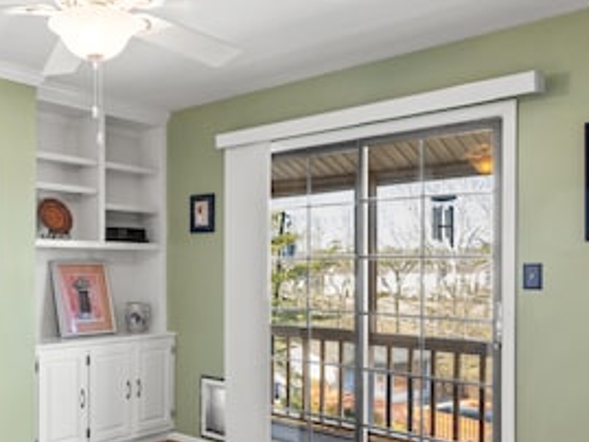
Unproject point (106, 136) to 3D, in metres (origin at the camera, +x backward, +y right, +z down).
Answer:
(-5.03, -1.46, -0.65)

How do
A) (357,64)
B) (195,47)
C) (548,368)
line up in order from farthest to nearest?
(357,64)
(548,368)
(195,47)

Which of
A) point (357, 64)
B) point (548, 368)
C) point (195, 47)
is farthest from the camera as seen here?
point (357, 64)

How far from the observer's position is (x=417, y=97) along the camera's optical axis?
3829 mm

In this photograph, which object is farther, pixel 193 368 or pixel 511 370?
pixel 193 368

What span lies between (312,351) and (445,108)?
165cm

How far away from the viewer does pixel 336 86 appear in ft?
14.0

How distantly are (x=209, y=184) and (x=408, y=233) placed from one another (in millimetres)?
1558

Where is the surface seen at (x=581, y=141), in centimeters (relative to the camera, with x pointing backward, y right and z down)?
(-346, 127, -35)

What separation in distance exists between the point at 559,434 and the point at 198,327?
2403 mm

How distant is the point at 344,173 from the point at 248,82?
902 millimetres

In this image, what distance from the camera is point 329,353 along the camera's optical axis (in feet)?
13.9

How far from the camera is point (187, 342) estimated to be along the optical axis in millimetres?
4907

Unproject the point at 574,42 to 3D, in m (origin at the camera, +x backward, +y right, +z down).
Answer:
(-3.51, 1.24, -0.80)

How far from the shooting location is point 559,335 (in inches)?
137

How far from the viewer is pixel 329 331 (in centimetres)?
424

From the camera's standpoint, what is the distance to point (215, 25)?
3.41 meters

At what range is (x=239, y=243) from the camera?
456cm

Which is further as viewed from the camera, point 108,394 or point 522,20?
point 108,394

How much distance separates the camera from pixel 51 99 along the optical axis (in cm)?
429

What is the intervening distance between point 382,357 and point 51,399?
2.08 meters

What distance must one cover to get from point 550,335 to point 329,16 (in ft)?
6.11

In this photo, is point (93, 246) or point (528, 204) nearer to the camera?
point (528, 204)
